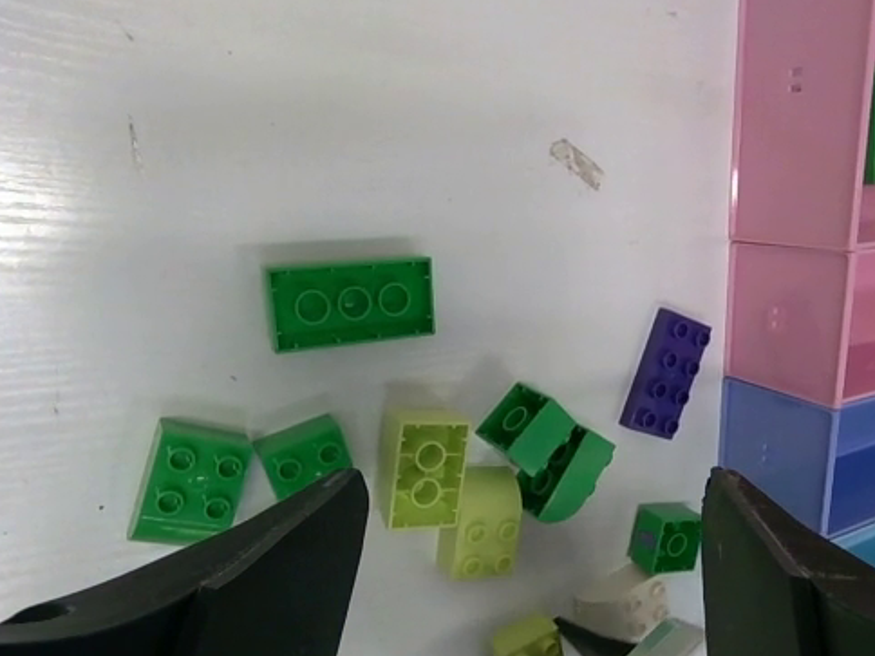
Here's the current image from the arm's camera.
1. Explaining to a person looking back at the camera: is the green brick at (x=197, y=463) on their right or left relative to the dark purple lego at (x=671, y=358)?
Right.
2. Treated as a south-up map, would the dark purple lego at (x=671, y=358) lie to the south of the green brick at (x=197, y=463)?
Yes.
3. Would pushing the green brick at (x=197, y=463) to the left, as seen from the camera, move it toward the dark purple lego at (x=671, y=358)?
No.
